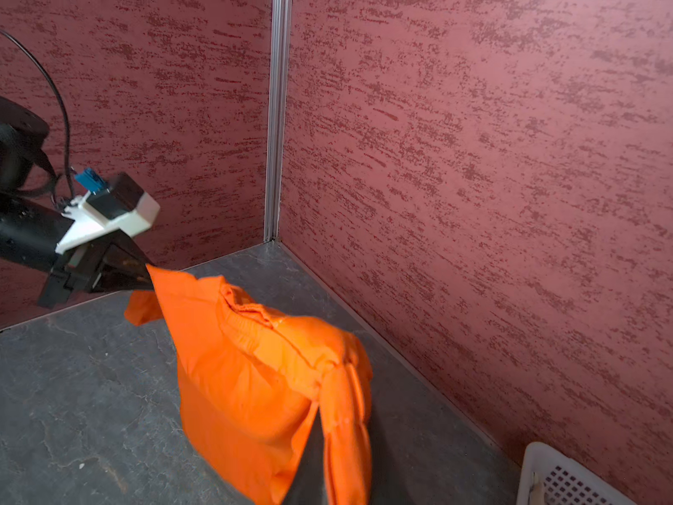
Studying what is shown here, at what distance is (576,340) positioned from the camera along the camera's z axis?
1.389 ft

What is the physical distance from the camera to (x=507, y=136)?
40.9 cm

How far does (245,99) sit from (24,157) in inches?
22.02

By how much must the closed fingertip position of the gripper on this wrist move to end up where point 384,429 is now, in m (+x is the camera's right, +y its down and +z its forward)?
(0.093, 0.272, 0.461)

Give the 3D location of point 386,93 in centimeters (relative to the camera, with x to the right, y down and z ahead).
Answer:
(9.6, -28.6, 53.6)

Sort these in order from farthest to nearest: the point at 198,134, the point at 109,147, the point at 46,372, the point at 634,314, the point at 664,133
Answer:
the point at 198,134
the point at 109,147
the point at 46,372
the point at 634,314
the point at 664,133

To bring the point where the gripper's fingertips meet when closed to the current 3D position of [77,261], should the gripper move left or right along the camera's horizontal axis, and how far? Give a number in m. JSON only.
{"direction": "left", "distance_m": 0.250}

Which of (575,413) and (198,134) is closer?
(575,413)

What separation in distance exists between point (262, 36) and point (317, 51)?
157mm

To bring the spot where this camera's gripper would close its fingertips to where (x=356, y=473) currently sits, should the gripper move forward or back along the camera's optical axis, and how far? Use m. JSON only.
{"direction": "back", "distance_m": 0.030}

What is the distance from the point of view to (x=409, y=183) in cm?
55.5

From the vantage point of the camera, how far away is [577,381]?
43.9 cm

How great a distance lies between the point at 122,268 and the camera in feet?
1.019

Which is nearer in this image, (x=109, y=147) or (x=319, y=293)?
(x=109, y=147)

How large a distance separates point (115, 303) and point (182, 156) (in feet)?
1.178

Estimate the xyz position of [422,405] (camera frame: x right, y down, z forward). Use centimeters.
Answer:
(18.2, 30.3, 60.8)

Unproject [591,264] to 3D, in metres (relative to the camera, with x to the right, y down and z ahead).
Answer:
(0.350, 0.016, 0.384)

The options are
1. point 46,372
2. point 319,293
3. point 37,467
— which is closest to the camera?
point 37,467

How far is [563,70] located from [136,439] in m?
0.802

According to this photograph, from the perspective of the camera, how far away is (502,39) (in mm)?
381

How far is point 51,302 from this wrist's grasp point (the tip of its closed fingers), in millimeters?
343

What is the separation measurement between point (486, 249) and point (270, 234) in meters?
0.710

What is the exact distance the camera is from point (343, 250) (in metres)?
0.764

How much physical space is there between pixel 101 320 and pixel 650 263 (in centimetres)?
95.3

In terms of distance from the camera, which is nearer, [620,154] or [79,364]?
[620,154]

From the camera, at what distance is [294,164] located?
2.694 feet

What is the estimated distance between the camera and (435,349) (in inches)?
24.77
